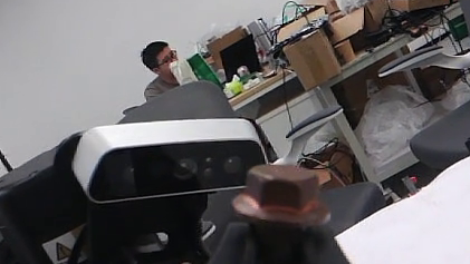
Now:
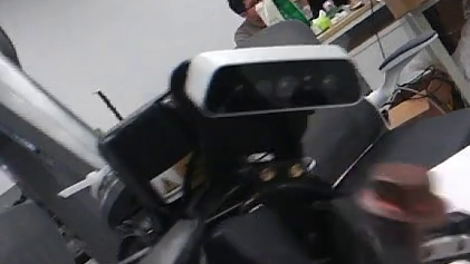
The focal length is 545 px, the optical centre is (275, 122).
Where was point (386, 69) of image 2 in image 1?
[293, 138]
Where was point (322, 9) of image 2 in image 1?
[236, 74]
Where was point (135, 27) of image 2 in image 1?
[39, 71]
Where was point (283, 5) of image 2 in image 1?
[197, 65]
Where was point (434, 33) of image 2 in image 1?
[340, 108]
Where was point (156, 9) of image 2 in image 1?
[65, 55]
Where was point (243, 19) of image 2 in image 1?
[156, 75]
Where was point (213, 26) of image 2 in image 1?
[124, 78]
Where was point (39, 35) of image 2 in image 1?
out of view
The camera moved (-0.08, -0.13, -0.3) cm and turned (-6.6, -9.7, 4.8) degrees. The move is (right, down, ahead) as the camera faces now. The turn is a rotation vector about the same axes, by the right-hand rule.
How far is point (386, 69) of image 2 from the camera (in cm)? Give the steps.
Match in image 1: (293, 138)
Lens distortion: small
Without the rotation = (293, 138) rotated by (6.6, 9.7, -4.8) degrees = (386, 69)
Parallax in x = 386 - 386 = 0 px, too small to triangulate
Depth ≈ 193.5 cm
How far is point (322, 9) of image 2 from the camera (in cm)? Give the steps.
Match in image 1: (236, 74)
Lens distortion: small
Without the rotation = (236, 74) rotated by (6.6, 9.7, -4.8) degrees = (322, 9)
Parallax in x = 322 - 322 = 0 px, too small to triangulate
Depth ≈ 355.1 cm
